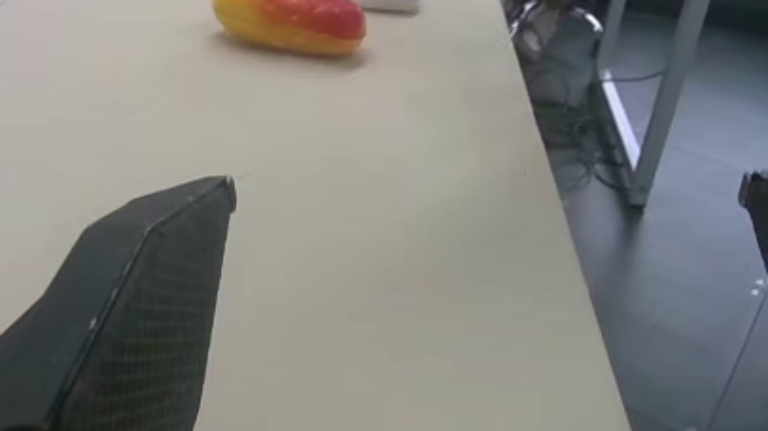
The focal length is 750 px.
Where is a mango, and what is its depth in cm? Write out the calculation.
Location: (267, 14)
Edges: (212, 3), (364, 32)
Size in pixels = √((364 - 212)² + (32 - 3)²) = 155 px
Real size ≈ 11.3 cm
Distance = focal length × real size / size in pixels = 750 × 11.3 / 155 = 54.7 cm
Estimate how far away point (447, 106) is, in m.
0.482
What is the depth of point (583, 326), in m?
0.311
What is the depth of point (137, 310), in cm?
6.9
